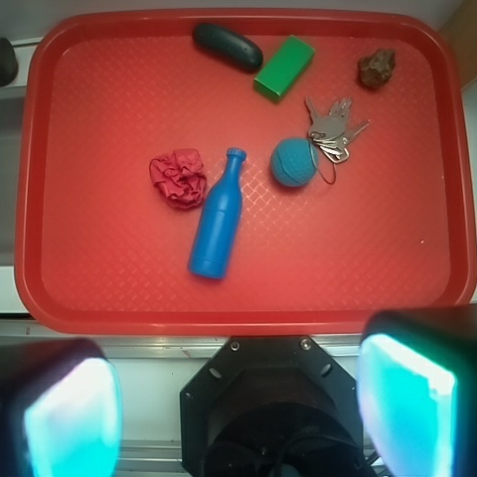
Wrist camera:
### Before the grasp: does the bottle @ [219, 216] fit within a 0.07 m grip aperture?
Yes

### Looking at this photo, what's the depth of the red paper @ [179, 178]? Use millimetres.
270 mm or so.

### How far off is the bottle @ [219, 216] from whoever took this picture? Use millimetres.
Depth: 272 mm.

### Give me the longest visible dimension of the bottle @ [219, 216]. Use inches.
It comes to about 4.4 in.

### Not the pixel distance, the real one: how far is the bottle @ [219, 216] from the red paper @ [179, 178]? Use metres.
approx 0.045 m

